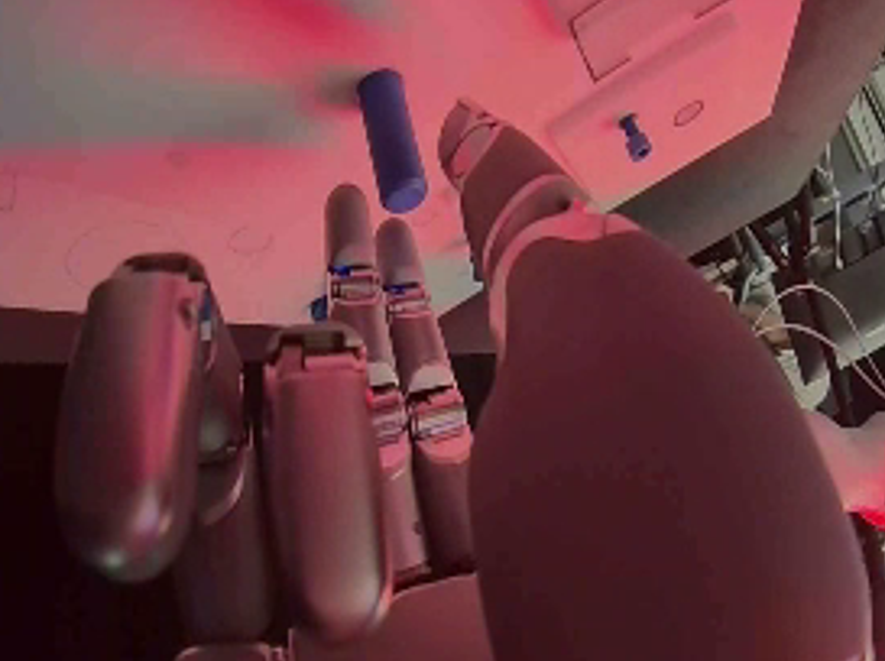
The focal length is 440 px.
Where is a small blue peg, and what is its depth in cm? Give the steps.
Position in the image: (393, 137)
Opposite edges: (376, 74), (408, 212)
Apparent size = √((408 − 376)² + (212 − 74)²) = 142 px
Real size ≈ 4.1 cm
Depth = focal length × real size ÷ apparent size = 440 × 4.1 ÷ 142 = 12.7 cm
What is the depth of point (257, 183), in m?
0.166
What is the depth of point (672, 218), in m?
0.482
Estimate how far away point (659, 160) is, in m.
0.303
